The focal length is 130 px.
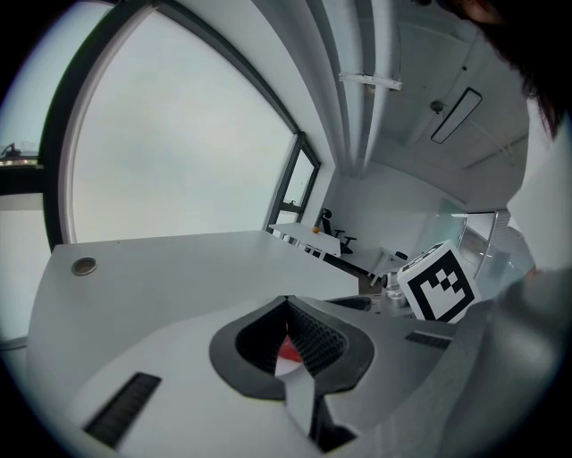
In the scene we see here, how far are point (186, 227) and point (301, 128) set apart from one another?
1.409 m

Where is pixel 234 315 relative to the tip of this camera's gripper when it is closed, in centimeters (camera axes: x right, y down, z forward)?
(-10.0, 10.3, 10.5)

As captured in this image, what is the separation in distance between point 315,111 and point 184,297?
4.441ft

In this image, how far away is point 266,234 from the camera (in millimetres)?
761

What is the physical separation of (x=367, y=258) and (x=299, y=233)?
7.521 feet

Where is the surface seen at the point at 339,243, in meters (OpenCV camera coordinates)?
(0.538, 0.139, 1.286)

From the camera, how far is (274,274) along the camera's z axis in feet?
1.324

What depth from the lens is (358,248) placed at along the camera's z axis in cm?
273.1

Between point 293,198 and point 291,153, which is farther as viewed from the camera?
point 293,198

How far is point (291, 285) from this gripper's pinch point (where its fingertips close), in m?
0.286

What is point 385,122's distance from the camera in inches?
76.20

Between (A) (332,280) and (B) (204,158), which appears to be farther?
(B) (204,158)

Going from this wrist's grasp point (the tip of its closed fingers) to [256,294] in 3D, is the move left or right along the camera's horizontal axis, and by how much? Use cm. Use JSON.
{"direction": "left", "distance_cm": 7.3}

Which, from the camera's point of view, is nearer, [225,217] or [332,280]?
[332,280]

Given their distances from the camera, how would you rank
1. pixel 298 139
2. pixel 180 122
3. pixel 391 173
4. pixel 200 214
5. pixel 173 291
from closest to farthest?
pixel 173 291
pixel 180 122
pixel 200 214
pixel 298 139
pixel 391 173

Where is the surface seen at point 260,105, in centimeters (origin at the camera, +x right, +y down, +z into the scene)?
(-18.6, -95.0, 80.4)

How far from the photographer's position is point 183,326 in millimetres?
154

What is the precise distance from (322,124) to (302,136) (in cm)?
30.2

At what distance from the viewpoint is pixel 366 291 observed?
6.596 feet

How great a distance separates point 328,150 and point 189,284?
6.102 feet

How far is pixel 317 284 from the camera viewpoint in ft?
1.399

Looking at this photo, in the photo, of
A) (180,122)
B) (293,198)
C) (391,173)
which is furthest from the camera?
(391,173)

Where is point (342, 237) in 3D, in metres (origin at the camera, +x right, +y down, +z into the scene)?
(1.282, 0.172, 2.865)

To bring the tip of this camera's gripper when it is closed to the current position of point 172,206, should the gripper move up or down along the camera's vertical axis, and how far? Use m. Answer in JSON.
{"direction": "up", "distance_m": 0.187}

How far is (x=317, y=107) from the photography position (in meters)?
0.856

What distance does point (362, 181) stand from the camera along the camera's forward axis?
103.68 inches

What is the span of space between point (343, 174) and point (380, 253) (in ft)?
6.272
